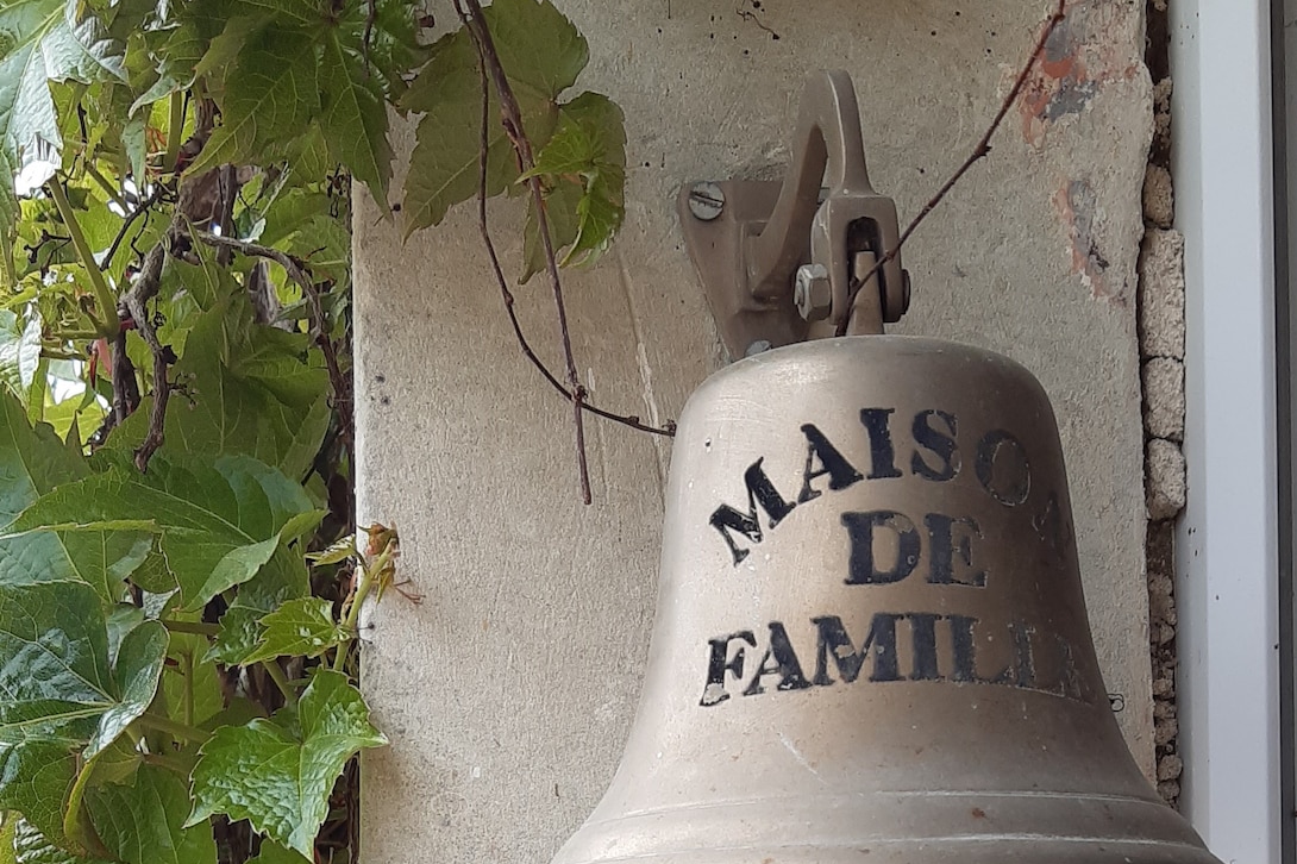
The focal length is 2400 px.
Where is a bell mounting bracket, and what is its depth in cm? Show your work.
Location: (800, 235)
Edge pixels: (754, 352), (852, 81)
Apparent size = √((852 − 754)² + (352 − 81)²) = 288 px
Actual size ≈ 8.2 cm
Depth = focal length × actual size / apparent size = 2400 × 8.2 / 288 = 68.3 cm
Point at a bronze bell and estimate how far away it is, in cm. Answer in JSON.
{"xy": [869, 652], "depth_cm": 59.1}
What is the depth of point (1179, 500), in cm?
75.7
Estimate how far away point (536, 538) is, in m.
0.716
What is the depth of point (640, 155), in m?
0.737
